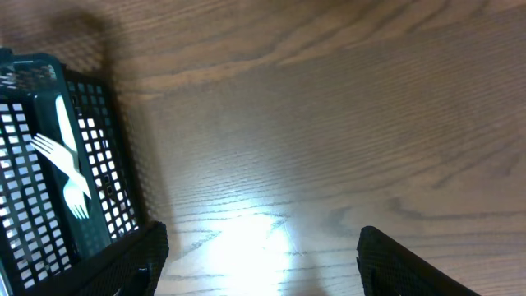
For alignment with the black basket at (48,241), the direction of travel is left.
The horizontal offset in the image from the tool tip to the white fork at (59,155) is twenty-five centimetres to the left.
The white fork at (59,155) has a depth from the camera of thirty-two centimetres.
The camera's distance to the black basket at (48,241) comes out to thirty-two centimetres.
